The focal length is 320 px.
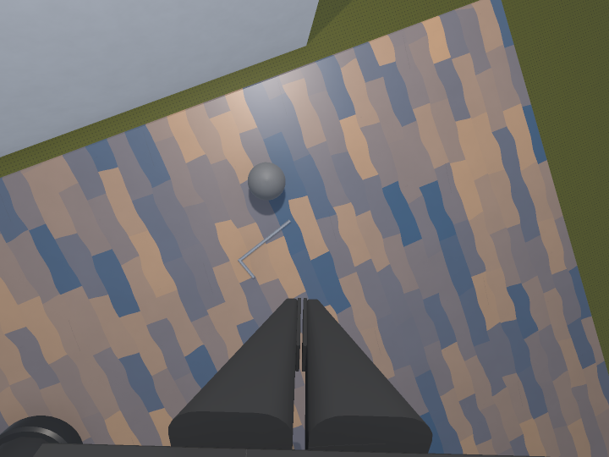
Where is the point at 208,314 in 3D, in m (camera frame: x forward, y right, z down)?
(0.358, -0.109, 0.097)

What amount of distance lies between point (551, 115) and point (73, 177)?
163.3 cm

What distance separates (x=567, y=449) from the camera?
0.439 m

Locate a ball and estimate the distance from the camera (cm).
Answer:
(266,181), 31.4 cm

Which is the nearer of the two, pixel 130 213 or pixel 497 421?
pixel 130 213

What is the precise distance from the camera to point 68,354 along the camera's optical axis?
34.2cm

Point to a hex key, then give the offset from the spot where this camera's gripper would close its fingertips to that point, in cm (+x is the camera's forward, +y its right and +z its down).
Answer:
[258, 245], offset (22.0, -5.1, -1.5)

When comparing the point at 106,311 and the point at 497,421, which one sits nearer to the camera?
the point at 106,311

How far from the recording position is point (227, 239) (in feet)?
1.159

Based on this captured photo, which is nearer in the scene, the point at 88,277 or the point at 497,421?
the point at 88,277

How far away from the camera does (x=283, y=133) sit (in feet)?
1.151

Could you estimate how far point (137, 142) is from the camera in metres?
0.332

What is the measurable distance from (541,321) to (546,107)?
1.262m

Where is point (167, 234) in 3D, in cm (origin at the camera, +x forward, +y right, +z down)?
(34.4, -15.0, 0.7)

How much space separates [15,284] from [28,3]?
516 millimetres

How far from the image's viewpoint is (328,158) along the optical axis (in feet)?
1.181

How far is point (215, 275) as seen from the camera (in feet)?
1.165

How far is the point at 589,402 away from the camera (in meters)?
0.436

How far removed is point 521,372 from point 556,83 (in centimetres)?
137.9
